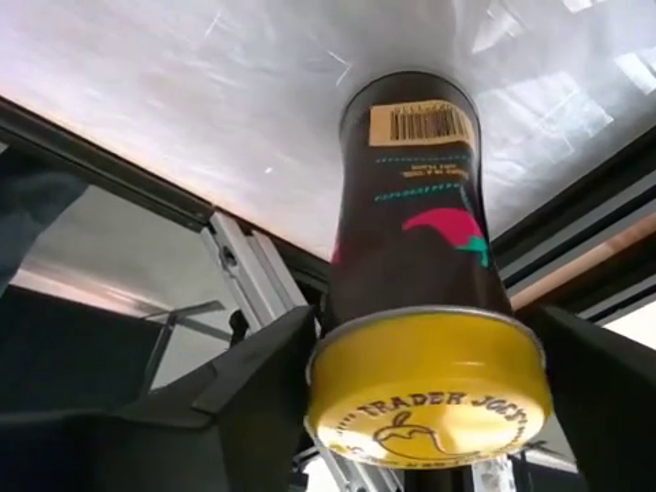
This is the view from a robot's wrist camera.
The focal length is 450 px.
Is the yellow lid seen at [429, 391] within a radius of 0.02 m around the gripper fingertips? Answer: No
